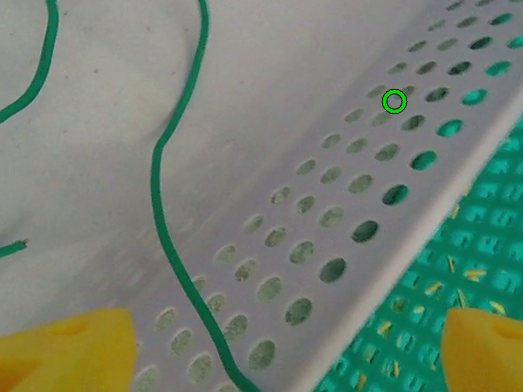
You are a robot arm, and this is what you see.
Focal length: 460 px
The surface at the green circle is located 10.9 cm from the end effector's fingertips.
